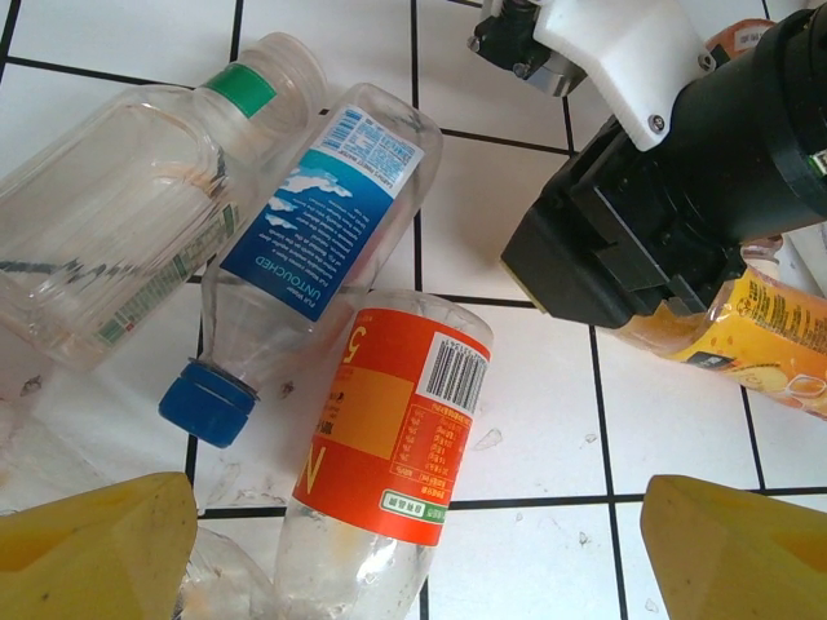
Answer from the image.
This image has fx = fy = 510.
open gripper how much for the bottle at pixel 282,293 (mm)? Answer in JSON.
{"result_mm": 52}

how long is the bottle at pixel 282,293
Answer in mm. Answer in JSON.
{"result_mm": 163}

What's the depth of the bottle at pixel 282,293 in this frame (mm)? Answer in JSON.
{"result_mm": 182}

